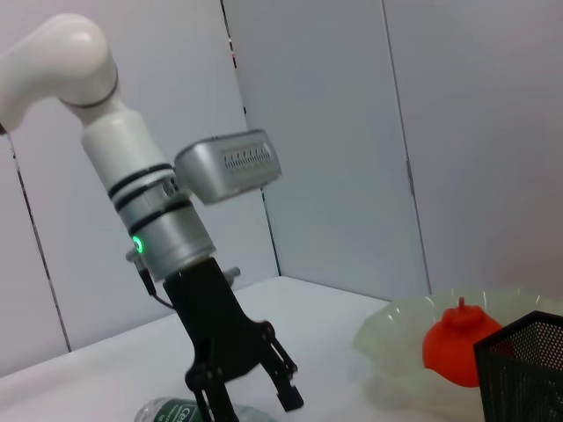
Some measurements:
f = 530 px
Which is farther away in this picture, the surface at [176, 245] or the surface at [76, 234]?
surface at [76, 234]
What distance separates the surface at [398, 114] from the surface at [261, 288] in cm?
45.9
hey which is further back, the surface at [316, 328] or the surface at [267, 201]
surface at [267, 201]
In this picture, how far from the camera is the surface at [398, 114] in cm?
68.8
